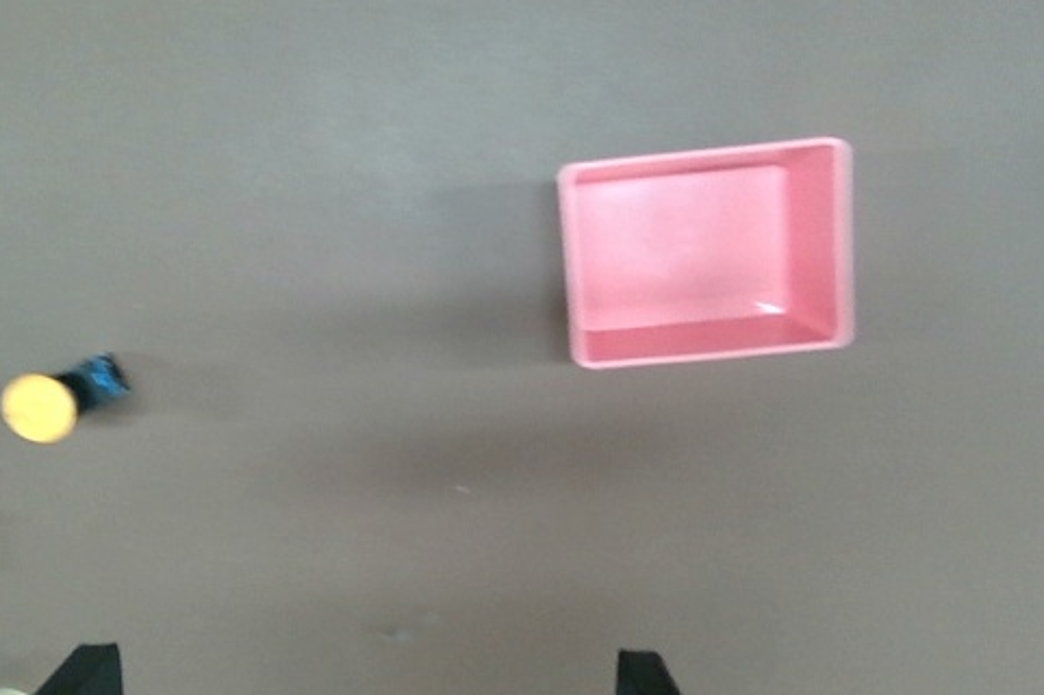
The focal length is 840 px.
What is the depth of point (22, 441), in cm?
55.9
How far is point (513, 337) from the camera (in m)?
0.526
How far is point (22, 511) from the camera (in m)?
0.567
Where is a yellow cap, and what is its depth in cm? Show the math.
Position in the image: (40, 405)
Endpoints: (1, 408), (77, 408)
Size in the image = 77 - 1 = 76 px
Real size: about 4.3 cm
Distance = focal length * real size / size in the image = 840 * 4.3 / 76 = 47.5 cm
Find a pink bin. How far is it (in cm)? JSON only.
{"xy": [715, 253], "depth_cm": 50.9}
